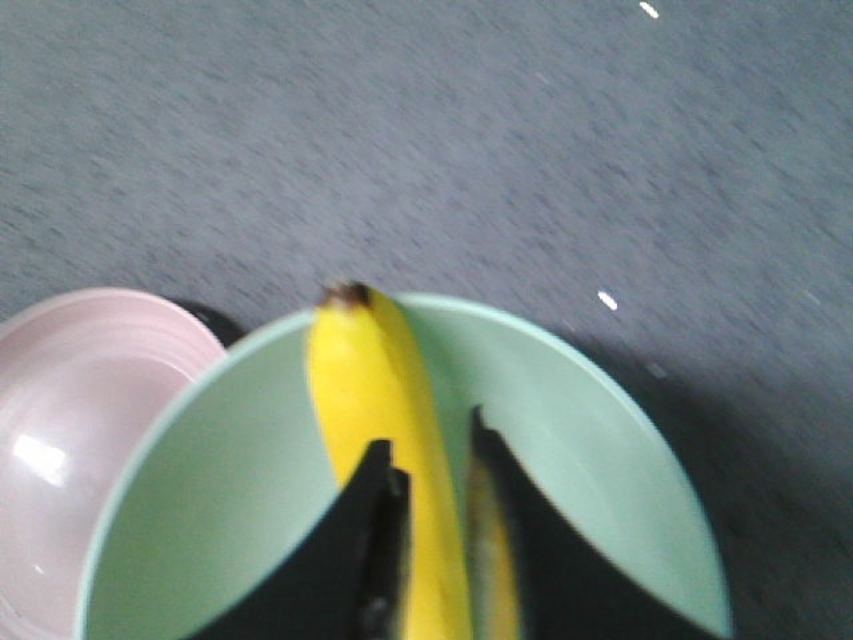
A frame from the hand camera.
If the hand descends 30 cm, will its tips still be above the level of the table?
No.
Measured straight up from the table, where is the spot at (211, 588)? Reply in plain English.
The spot at (211, 588) is 4.8 cm above the table.
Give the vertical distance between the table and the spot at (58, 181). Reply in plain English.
Relative to the table, the height of the spot at (58, 181) is 0.0 cm.
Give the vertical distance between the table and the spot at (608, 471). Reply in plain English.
The spot at (608, 471) is 4.7 cm above the table.
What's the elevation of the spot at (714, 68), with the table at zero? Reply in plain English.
The spot at (714, 68) is 0.0 cm above the table.
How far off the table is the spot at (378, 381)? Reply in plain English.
Relative to the table, the height of the spot at (378, 381) is 10.5 cm.
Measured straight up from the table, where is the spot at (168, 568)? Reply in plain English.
Measured up from the table, the spot at (168, 568) is at 6.6 cm.
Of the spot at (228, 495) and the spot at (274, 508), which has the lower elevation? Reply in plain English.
The one that's lower is the spot at (274, 508).
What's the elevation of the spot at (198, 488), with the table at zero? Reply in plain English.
Measured up from the table, the spot at (198, 488) is at 6.6 cm.
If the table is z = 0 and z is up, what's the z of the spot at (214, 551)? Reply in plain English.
Relative to the table, the height of the spot at (214, 551) is 4.9 cm.
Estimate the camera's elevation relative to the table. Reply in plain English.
The lens's height over the table is 29.8 cm.
